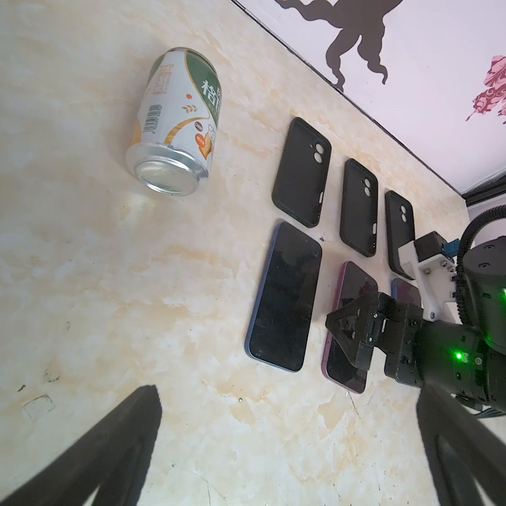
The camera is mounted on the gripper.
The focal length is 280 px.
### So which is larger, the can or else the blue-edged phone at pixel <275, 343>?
blue-edged phone

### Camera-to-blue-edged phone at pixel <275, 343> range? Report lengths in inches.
11

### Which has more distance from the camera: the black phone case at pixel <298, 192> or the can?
black phone case

